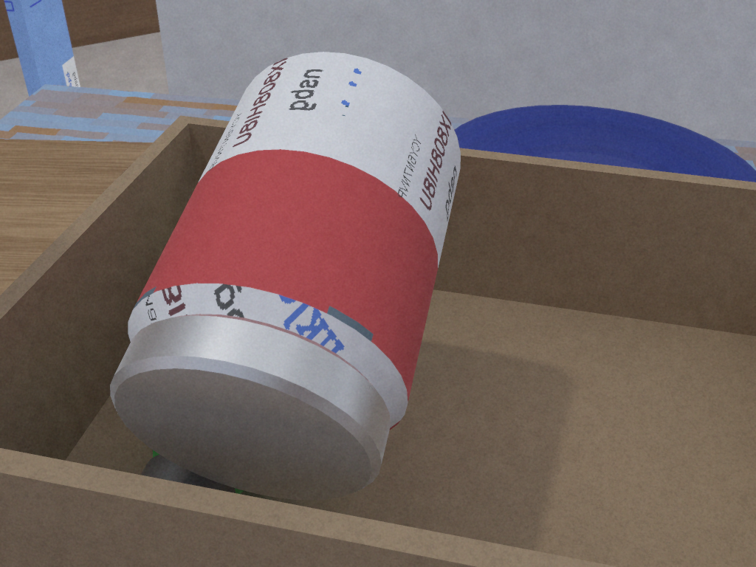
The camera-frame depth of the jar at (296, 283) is 18 centimetres.
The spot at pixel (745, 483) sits 28 centimetres from the camera.
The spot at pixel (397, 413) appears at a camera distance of 20 centimetres.
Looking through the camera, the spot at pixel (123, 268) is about 30 centimetres away.
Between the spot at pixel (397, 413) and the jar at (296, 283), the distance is 5 centimetres.
